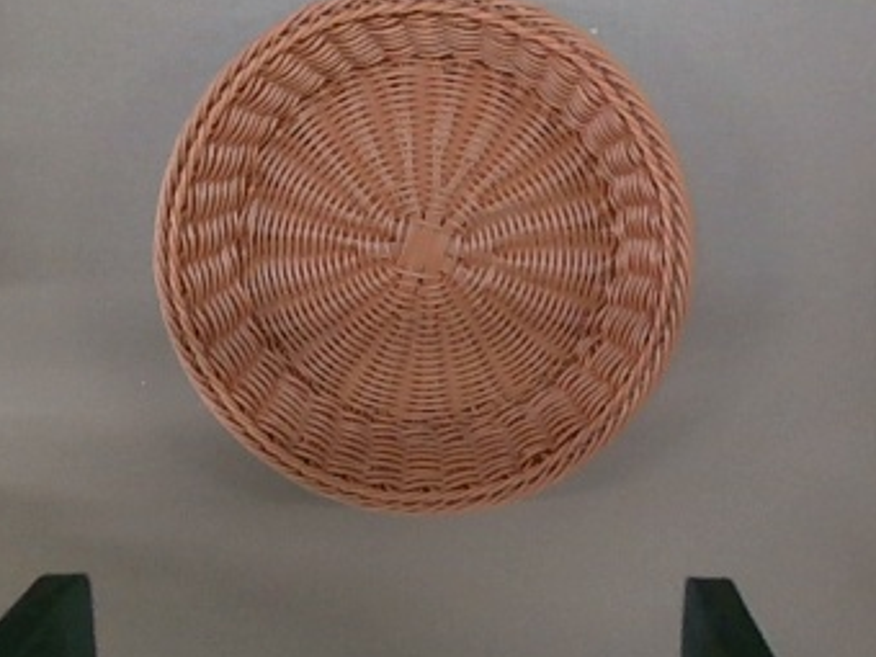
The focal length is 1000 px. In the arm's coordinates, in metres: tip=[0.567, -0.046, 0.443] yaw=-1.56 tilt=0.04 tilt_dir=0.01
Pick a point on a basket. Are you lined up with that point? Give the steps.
Basket: pixel (421, 246)
Going straight down, the gripper lands at: (446, 267)
Offset right in the picture ≈ -0.015 m
Offset up in the picture ≈ 0.013 m
Picture right, in the arm's axes = (cos(yaw), sin(yaw)) = (cos(-1.56), sin(-1.56)) = (0.011, -1.000)
Picture up, in the arm's axes = (-sin(yaw), cos(yaw)) = (1.000, 0.011)
Move = offset right × picture right + offset up × picture up = -0.015 × (0.011, -1.000) + 0.013 × (1.000, 0.011) = (0.013, 0.015) m
Target = tip + move = (0.567, -0.046) + (0.013, 0.015) = (0.580, -0.031) m
Distance to move = √(0.013² + 0.015²) = 0.01985 m
Lined up (within 0.02 m)? 0.01985 < 0.02, so yes
